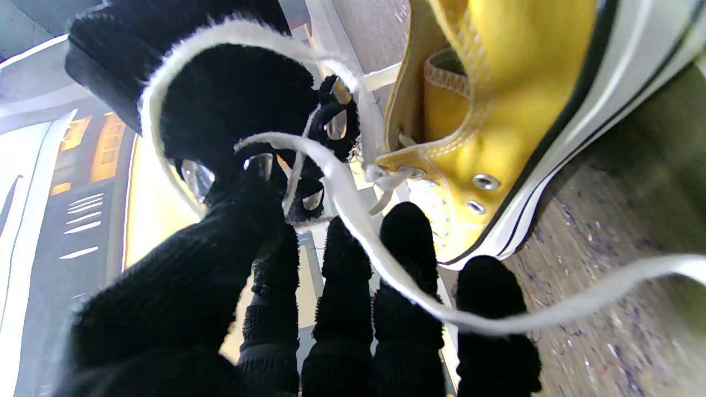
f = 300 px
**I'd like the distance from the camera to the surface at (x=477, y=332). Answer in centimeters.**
9.2 centimeters

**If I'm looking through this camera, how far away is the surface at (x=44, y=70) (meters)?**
0.793 meters

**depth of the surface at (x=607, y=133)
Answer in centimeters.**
10.3 centimeters

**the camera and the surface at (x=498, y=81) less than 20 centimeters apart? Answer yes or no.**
yes

